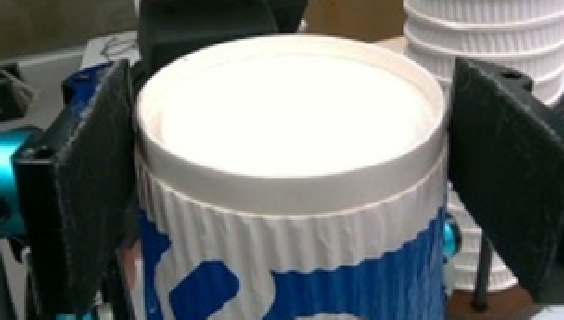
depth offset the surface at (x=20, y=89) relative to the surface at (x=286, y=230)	1.94 meters.
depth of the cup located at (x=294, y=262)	0.08 meters.
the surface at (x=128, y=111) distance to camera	0.10 meters.
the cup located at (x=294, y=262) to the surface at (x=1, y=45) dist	2.85 meters.
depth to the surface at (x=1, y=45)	2.50 meters.
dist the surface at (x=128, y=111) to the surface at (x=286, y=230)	0.04 meters.
